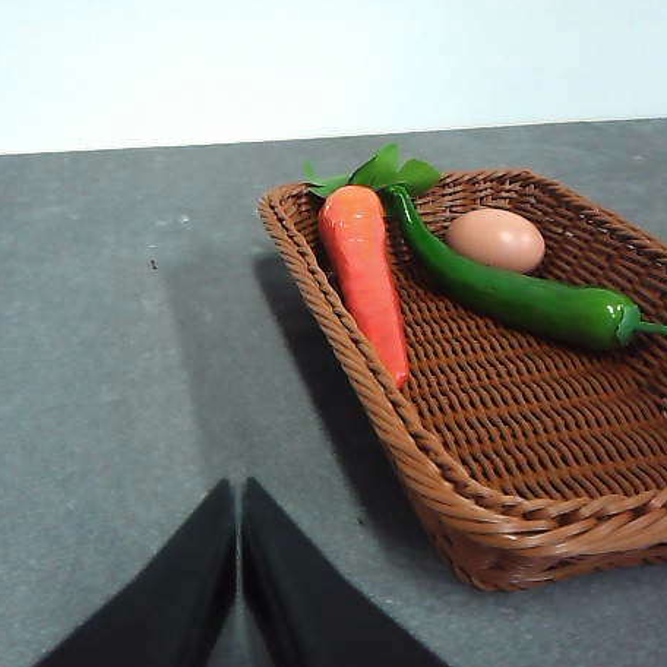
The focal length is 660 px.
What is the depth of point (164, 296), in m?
0.440
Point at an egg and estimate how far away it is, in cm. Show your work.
Position in the image: (496, 240)
Opposite edges: (451, 222), (544, 253)
Size in pixels = √((544 − 451)² + (253 − 222)²) = 98 px
Actual size ≈ 5.8 cm
Distance from the camera = focal length × actual size / size in pixels = 660 × 5.8 / 98 = 39.1 cm
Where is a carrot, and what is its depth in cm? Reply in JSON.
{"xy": [366, 272], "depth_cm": 35.9}
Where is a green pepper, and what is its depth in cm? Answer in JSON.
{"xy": [514, 294], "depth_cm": 36.4}
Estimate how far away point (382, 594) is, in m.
0.247
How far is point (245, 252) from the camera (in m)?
0.496
